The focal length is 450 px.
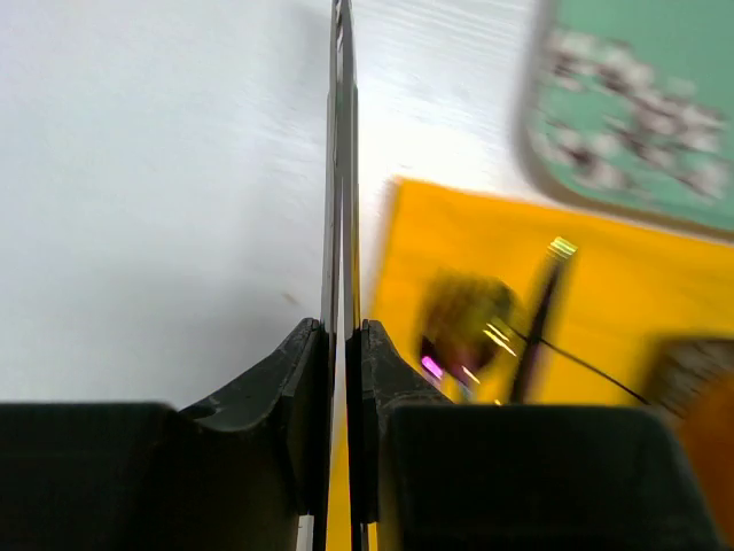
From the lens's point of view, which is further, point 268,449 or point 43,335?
point 43,335

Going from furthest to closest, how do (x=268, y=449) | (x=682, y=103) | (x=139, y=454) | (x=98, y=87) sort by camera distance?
1. (x=682, y=103)
2. (x=98, y=87)
3. (x=268, y=449)
4. (x=139, y=454)

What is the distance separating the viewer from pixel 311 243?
255 millimetres

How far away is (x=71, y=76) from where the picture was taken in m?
0.237

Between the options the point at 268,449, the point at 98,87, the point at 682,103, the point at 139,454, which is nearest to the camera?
the point at 139,454

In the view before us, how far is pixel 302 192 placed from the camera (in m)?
0.252

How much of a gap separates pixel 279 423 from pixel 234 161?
19.4 cm

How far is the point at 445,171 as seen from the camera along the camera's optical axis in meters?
0.256

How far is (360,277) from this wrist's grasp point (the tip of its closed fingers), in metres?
0.111

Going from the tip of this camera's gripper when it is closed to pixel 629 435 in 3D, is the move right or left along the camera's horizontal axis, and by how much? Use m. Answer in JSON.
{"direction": "right", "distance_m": 0.025}

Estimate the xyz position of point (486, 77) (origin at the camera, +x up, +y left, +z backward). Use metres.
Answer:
(0.114, -0.072, -0.252)

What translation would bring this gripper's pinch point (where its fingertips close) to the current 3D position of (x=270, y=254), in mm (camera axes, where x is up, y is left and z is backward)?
(31, 44, -104)

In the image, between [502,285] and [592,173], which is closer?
[502,285]

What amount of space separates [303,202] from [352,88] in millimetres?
68

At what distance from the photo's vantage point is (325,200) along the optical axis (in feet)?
0.828

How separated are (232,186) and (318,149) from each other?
0.170 feet

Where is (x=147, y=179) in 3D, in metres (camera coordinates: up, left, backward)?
(0.055, 0.115, -0.245)

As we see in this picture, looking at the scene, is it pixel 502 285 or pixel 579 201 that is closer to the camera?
pixel 502 285

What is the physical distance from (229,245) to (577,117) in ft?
0.690

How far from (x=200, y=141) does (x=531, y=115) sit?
0.186 metres

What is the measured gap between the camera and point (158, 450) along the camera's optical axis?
0.043 m

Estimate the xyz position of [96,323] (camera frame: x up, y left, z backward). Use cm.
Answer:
(-2.4, 14.7, -25.1)

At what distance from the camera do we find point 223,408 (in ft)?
0.250

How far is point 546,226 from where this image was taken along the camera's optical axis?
0.848ft

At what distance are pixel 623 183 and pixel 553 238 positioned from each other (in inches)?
2.10

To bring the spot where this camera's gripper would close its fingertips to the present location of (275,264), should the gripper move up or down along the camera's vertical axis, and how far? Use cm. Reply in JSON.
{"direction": "up", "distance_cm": 2.5}

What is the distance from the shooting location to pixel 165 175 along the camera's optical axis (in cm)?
24.5
